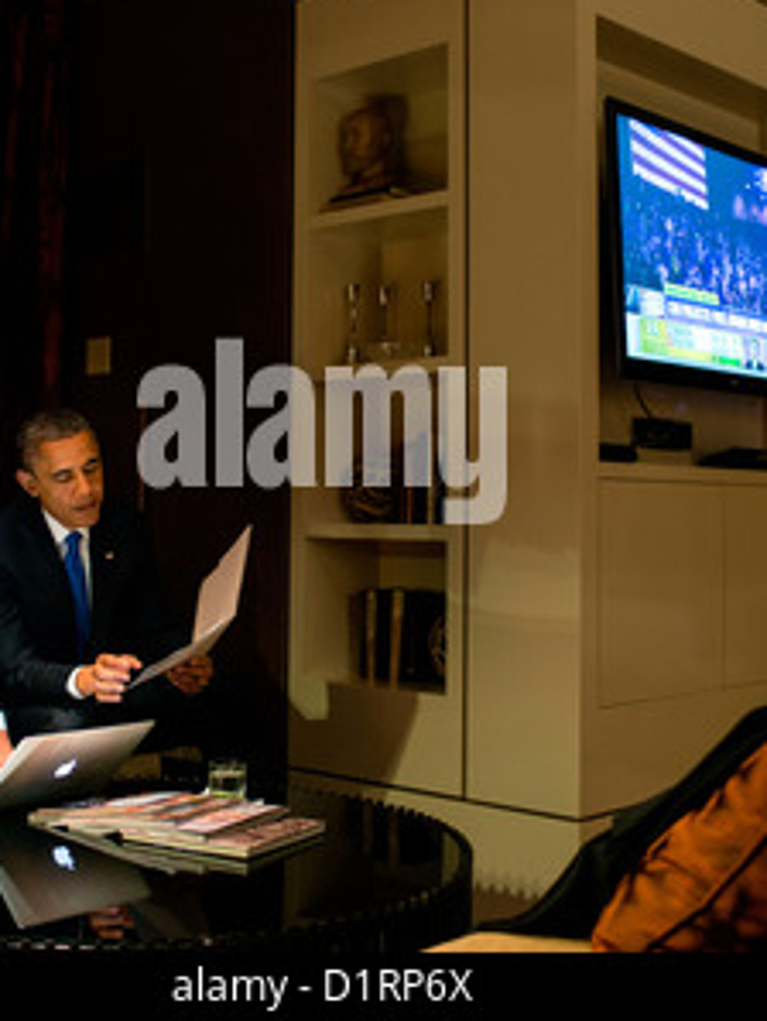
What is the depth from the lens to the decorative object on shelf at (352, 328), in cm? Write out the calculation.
Opposite edges: (353, 281), (352, 365)
Physical size across the view ~ 21.8 cm
Size in the image = sqrt((353 - 352)**2 + (365 - 281)**2) = 84 px
Focal length ~ 1340 px
Distance from the camera = focal length * physical size / size in the image = 1340 * 21.8 / 84 = 347.8 cm
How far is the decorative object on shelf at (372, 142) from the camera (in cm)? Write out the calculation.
Opposite edges: (374, 93), (373, 201)
Physical size across the view ~ 27.3 cm
Size in the image = sqrt((374 - 373)**2 + (201 - 93)**2) = 108 px
Distance from the camera = focal length * physical size / size in the image = 1340 * 27.3 / 108 = 338.7 cm
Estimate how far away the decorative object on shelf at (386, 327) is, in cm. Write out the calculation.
Opposite edges: (388, 283), (384, 362)
Physical size across the view ~ 20.3 cm
Size in the image = sqrt((388 - 384)**2 + (362 - 283)**2) = 79 px
Distance from the camera = focal length * physical size / size in the image = 1340 * 20.3 / 79 = 344.3 cm
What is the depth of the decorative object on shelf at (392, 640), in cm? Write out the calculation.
Opposite edges: (398, 587), (398, 689)
Physical size across the view ~ 24.7 cm
Size in the image = 689 - 587 = 102 px
Distance from the camera = focal length * physical size / size in the image = 1340 * 24.7 / 102 = 324.5 cm
